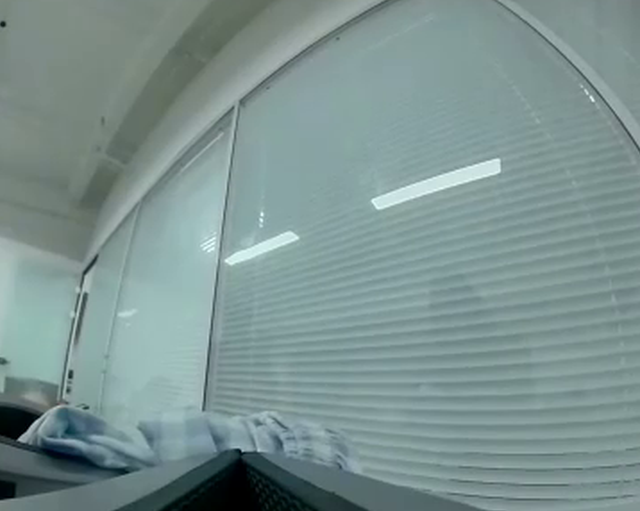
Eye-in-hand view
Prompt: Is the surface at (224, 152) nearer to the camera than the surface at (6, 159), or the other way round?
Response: surface at (224, 152)

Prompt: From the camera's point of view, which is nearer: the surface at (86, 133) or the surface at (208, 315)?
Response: surface at (208, 315)

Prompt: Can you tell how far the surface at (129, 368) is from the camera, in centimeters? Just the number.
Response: 93.9

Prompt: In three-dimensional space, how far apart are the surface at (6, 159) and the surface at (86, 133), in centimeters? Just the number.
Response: 127.3

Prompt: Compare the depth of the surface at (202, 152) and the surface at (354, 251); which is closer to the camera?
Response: surface at (354, 251)

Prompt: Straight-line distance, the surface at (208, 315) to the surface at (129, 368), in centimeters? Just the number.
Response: 63.5

